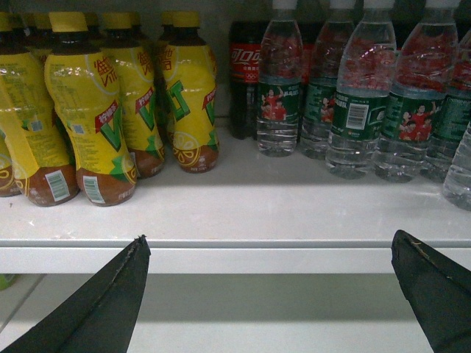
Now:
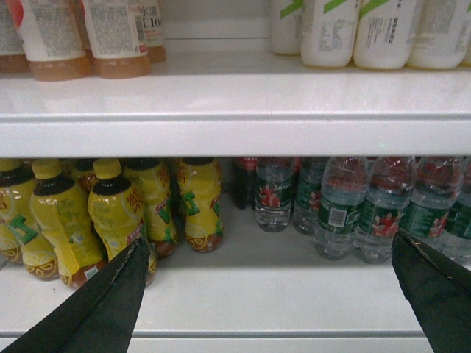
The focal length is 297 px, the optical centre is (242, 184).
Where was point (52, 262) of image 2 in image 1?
[8, 168]
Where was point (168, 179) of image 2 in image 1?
[152, 70]
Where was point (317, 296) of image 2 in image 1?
[333, 209]
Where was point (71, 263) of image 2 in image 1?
[28, 161]
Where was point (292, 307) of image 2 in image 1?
[303, 219]
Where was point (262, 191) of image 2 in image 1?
[265, 101]
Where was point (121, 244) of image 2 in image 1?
[88, 129]
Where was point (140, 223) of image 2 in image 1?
[112, 104]
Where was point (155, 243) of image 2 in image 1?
[136, 153]
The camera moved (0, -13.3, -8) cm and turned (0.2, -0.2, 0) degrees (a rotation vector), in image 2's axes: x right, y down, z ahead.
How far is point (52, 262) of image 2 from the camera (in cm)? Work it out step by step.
In image 1: (8, 168)
Lens distortion: small
Without the rotation = (8, 168) rotated by (-0.2, 0.2, 0) degrees = (10, 169)
Parallax in y = 169 - 262 = -93 px
Pixels from centre = 169 - 184 = -15 px
Depth = (focal length * move down - pixels from centre * move ahead) / parallax = (297 * (-13.3) - (-15) * (-8)) / (-93) = (-3950.1 - 120) / (-93) = -4070.1 / (-93) = 43.8 cm
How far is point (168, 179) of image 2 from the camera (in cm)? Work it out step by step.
In image 1: (152, 70)
Lens distortion: small
Without the rotation = (152, 70) rotated by (-0.2, 0.2, 0) degrees = (153, 71)
Parallax in y = 71 - 179 = -108 px
Pixels from centre = 71 - 184 = -113 px
Depth = (focal length * move down - pixels from centre * move ahead) / parallax = (297 * (-13.3) - (-113) * (-8)) / (-108) = (-3950.1 - 904) / (-108) = -4854.1 / (-108) = 44.9 cm
